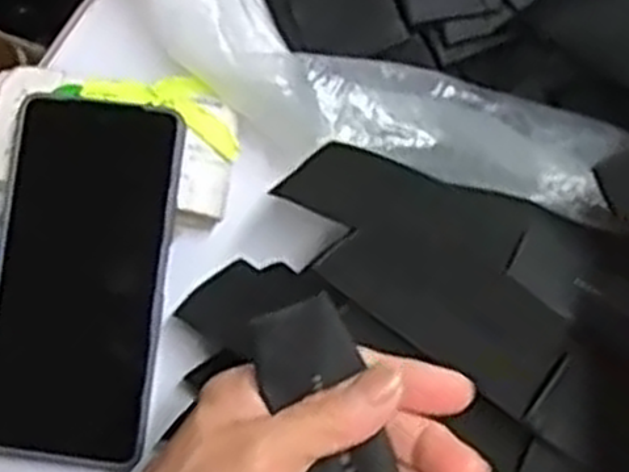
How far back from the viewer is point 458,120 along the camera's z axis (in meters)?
0.47

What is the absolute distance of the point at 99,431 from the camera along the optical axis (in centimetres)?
45.8

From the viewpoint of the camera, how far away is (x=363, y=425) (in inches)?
13.36

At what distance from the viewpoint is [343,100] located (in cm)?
46.4

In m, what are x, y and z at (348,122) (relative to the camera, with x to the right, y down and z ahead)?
(0.014, -0.051, 0.462)

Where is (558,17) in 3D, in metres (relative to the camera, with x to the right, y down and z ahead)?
(0.108, -0.098, 0.472)

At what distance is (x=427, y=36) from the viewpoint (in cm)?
50.4

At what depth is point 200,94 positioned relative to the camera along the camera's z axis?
0.48 metres

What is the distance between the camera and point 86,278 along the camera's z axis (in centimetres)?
46.2

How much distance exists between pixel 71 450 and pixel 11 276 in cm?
8.5

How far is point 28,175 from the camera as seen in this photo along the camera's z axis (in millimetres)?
459

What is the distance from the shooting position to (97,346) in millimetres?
463

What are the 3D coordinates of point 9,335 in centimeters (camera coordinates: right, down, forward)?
(-14.1, 4.6, 45.1)

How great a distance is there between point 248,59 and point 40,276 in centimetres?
14.1

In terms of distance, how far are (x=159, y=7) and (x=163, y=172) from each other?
8.2cm
